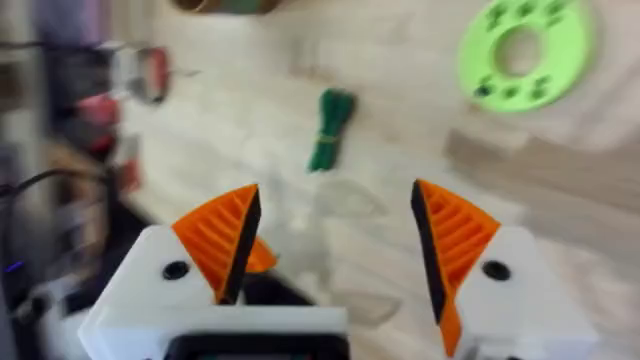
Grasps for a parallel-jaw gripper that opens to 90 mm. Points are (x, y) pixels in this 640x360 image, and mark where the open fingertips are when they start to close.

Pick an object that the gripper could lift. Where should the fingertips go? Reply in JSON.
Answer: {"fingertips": [[318, 100], [359, 127]]}

